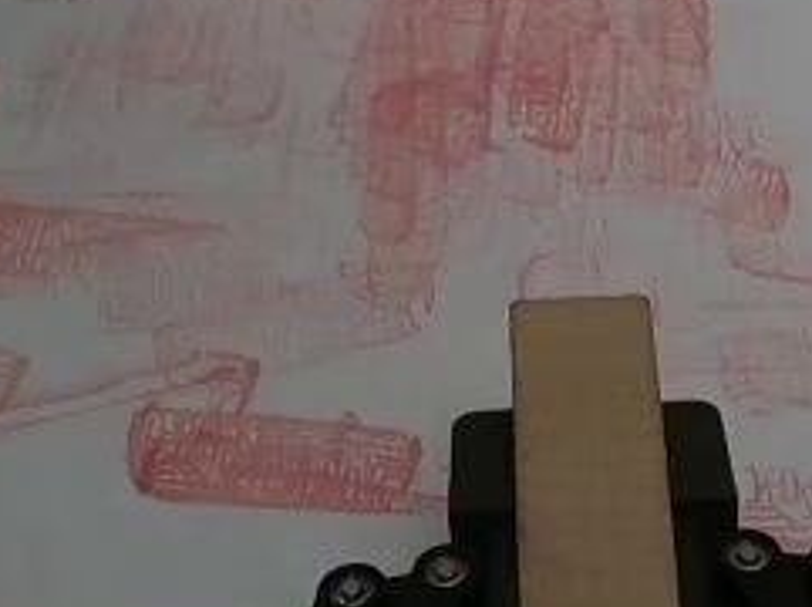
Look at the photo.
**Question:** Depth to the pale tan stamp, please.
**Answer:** 152 mm

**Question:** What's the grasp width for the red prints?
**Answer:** 13 mm

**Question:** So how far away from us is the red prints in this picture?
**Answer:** 186 mm

